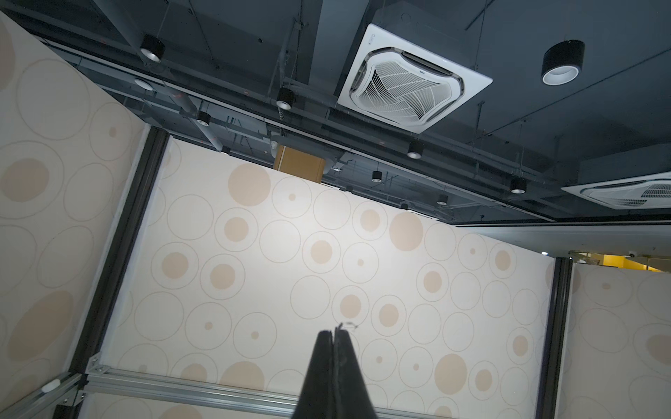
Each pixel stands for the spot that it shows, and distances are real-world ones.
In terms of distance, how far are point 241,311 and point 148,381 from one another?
22.9cm

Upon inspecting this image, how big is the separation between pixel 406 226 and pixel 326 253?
9.55 inches

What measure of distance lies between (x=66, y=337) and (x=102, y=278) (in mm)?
110

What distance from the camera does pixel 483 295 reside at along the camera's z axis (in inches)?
27.89

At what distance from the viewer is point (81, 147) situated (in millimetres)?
389

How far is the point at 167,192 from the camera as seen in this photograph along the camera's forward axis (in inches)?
22.33

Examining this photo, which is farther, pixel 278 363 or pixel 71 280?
pixel 278 363

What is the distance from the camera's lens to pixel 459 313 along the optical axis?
69.0 centimetres

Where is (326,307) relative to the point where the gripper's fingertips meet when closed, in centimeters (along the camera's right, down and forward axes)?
(-1.5, 19.2, 52.4)

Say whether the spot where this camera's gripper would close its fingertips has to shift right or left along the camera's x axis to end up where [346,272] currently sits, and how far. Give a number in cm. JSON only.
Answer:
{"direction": "right", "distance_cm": 3.9}

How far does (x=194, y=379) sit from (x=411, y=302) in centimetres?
57.2

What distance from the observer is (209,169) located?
0.588 m

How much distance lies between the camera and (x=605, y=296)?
65.2 centimetres

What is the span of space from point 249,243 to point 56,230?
325 mm

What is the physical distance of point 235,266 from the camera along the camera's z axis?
1.916 feet

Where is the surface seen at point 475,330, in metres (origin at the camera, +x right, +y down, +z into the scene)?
(0.426, 0.336, 0.696)

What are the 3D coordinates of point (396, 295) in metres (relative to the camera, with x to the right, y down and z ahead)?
(0.180, 0.226, 0.657)

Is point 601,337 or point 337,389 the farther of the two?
point 601,337

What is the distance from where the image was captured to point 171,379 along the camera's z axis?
53.9 centimetres

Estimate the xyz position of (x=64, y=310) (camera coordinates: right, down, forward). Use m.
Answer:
(-0.505, 0.179, 0.442)

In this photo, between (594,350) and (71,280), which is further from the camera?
(594,350)

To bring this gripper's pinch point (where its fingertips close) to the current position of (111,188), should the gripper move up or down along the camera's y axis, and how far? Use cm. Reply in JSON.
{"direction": "up", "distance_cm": 9.0}

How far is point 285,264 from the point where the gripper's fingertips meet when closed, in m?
0.532

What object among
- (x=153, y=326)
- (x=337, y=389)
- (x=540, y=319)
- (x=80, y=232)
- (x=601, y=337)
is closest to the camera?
(x=337, y=389)

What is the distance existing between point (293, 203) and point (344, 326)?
33.5 centimetres

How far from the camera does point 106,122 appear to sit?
16.67 inches

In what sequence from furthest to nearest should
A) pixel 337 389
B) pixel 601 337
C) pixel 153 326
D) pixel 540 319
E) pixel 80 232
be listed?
pixel 540 319, pixel 601 337, pixel 153 326, pixel 80 232, pixel 337 389
